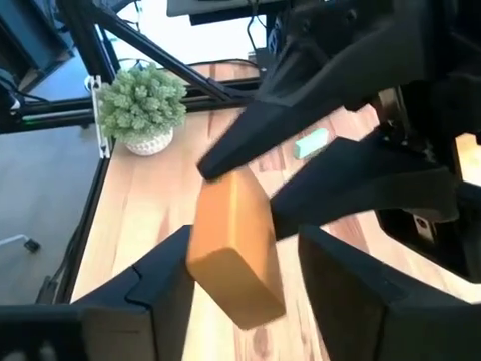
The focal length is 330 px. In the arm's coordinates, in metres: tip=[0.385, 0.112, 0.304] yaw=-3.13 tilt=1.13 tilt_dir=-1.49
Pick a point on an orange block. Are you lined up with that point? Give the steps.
Orange block: at (234, 252)
Spot straight below the gripper: (251, 237)
Error right in the picture ≈ -0.003 m
Error up in the picture ≈ -0.020 m
Picture right, in the arm's axes = (cos(yaw), sin(yaw)) = (cos(-3.13), sin(-3.13)) = (-1.000, -0.012)
Picture up, in the arm's axes = (-sin(yaw), cos(yaw)) = (0.012, -1.000)
Move = error right * picture right + error up * picture up = -0.003 * (-1.000, -0.012) + (-0.020) * (0.012, -1.000) = (0.003, 0.020) m
Goal = tip + move = (0.385, 0.112) + (0.003, 0.020) = (0.388, 0.132) m
Distance to move = sqrt(0.003^2 + 0.020^2) = 0.02022 m
Lined up (within 0.02 m)? 0.02022 >= 0.02, so no
